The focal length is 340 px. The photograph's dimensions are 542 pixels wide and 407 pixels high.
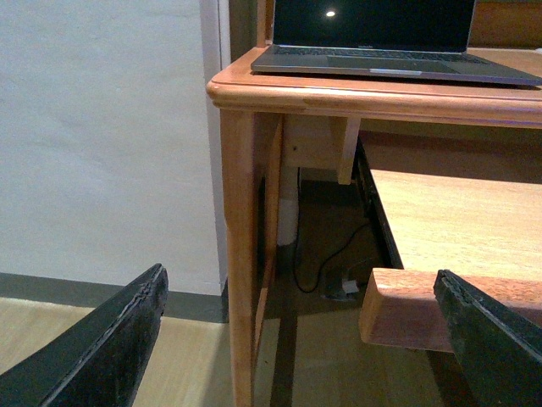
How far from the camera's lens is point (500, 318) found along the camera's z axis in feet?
0.256

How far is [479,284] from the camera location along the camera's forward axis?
18.1 cm

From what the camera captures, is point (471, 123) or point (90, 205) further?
point (90, 205)

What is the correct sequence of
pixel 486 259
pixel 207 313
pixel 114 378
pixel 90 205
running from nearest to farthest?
pixel 114 378 → pixel 486 259 → pixel 90 205 → pixel 207 313

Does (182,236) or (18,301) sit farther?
(18,301)

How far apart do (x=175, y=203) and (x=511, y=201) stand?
2.051 ft

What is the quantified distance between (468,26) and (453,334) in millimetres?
548

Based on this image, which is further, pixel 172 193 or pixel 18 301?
pixel 18 301

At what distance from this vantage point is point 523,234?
25.7cm

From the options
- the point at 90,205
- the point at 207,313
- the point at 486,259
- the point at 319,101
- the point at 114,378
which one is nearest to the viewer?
the point at 114,378

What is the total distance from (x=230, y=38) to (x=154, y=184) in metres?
0.336

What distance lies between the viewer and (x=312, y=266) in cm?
120.0

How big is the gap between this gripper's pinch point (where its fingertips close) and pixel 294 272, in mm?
1079

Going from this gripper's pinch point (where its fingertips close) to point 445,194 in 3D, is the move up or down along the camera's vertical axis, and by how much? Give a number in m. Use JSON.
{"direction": "up", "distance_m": 0.034}

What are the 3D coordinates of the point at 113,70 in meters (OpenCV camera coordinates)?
(-0.287, -0.250, 0.611)

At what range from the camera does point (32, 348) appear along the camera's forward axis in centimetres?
86.5

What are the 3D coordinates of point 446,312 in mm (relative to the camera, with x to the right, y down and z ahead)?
(51, 30, 97)

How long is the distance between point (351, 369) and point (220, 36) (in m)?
0.825

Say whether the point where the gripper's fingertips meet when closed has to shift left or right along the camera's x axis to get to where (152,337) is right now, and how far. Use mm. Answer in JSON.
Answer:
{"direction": "left", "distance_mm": 41}

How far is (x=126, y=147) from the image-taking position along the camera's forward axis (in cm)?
69.2

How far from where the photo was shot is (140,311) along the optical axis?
0.268 ft

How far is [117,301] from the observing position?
8.0cm

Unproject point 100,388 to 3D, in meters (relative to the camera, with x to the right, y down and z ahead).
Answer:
(-0.035, 0.037, 0.068)

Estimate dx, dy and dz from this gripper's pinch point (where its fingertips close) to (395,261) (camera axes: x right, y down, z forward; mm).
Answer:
(75, 14, 125)

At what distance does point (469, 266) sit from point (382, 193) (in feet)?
0.328

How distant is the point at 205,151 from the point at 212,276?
0.347 m

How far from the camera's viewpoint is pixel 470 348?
0.086 m
